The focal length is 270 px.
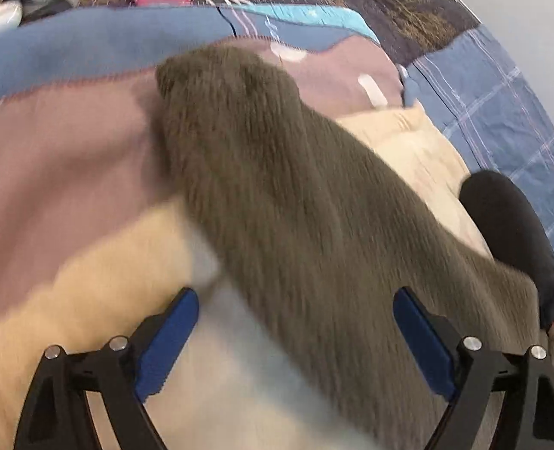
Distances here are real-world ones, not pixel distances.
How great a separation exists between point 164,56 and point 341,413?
0.886ft

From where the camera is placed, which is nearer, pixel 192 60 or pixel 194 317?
pixel 194 317

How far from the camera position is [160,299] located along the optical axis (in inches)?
4.15

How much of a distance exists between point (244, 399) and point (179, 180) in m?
0.113

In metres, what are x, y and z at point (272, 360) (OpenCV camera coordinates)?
(-0.003, 0.067, 0.119)

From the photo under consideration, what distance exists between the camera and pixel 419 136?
1.407ft

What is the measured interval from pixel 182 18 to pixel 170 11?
15 mm

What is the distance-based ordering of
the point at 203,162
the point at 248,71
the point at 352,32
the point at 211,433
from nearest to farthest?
the point at 211,433
the point at 203,162
the point at 248,71
the point at 352,32

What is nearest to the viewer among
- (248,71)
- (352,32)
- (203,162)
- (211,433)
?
(211,433)

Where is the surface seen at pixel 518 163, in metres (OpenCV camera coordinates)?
(0.900, -0.224, 0.653)

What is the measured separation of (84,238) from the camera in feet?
0.342

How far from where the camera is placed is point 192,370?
101 mm

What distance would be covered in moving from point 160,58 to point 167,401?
0.223 meters

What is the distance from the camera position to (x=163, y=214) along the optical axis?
0.394 feet

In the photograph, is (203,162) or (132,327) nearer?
(132,327)

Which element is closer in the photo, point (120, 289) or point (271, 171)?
point (120, 289)

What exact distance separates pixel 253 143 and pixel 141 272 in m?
0.087

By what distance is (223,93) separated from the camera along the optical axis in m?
0.141

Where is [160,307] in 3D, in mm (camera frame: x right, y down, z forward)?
(-51, 36, 104)

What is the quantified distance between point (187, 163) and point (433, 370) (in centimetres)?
14.2

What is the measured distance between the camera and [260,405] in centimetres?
10.5

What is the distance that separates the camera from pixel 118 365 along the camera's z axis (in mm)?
63

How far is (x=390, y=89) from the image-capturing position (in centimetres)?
41.6
